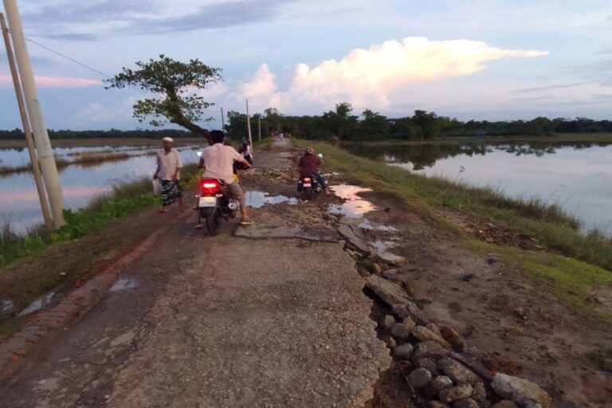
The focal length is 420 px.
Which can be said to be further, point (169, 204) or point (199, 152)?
point (169, 204)

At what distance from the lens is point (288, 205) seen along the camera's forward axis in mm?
9602

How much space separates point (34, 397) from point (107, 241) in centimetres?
464

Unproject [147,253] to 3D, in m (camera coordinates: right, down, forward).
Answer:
(-2.25, 0.71, 6.02)

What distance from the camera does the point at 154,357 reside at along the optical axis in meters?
3.16

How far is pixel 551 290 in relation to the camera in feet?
16.1

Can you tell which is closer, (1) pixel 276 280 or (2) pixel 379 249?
(1) pixel 276 280

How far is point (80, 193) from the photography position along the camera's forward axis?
69.7 ft

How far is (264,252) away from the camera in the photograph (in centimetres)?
583

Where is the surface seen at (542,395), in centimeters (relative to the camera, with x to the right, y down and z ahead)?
(161, 130, 287)

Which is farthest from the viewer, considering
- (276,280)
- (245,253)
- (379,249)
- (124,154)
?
(124,154)

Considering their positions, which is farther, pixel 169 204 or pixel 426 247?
pixel 169 204

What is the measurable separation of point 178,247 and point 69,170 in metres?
32.0

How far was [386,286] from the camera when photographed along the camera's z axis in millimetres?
4770

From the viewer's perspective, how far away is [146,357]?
316 centimetres

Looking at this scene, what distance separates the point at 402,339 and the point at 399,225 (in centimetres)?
485

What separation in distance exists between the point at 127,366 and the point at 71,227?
19.9 ft

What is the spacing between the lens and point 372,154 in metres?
48.4

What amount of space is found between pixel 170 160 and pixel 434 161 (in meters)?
33.4

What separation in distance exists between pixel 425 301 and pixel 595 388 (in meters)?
1.85

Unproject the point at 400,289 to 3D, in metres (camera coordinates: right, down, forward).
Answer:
(1.10, 1.00, 4.93)

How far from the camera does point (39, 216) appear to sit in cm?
1570

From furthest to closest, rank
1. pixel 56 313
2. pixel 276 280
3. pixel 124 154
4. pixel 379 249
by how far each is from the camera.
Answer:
pixel 124 154 → pixel 379 249 → pixel 276 280 → pixel 56 313
